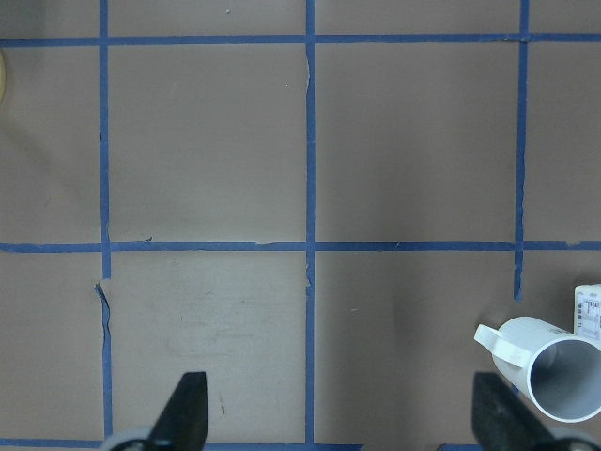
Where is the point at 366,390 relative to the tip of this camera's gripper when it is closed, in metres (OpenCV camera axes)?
(0.061, 0.136, 0.349)

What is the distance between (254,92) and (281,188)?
11.4cm

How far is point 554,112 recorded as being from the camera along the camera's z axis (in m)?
0.49

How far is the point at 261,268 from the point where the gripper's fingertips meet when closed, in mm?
352

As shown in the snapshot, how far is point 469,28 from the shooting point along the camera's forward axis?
493 millimetres

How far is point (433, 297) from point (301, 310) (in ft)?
0.50

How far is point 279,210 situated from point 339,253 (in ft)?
0.28

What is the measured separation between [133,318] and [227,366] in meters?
0.12

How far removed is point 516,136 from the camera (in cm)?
49.6

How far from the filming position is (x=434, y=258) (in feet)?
1.65

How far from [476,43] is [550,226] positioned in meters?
0.23

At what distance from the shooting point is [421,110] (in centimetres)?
49.7

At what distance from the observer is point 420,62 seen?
49.5 centimetres

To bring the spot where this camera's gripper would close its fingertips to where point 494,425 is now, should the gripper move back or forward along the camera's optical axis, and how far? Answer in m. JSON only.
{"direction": "back", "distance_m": 0.031}

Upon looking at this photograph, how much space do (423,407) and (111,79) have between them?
52.8cm

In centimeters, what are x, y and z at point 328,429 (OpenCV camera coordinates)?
(2.8, 24.2, 51.2)

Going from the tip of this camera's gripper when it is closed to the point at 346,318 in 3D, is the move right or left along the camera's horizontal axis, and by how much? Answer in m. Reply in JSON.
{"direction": "right", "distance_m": 0.038}

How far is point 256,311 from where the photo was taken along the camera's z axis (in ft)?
1.67

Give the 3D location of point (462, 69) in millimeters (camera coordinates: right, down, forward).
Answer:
(180, -177, 495)

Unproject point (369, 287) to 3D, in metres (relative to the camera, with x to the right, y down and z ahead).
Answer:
(0.075, 0.074, 0.505)

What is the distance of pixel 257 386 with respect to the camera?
51.1cm

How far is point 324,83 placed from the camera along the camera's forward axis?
0.50 meters
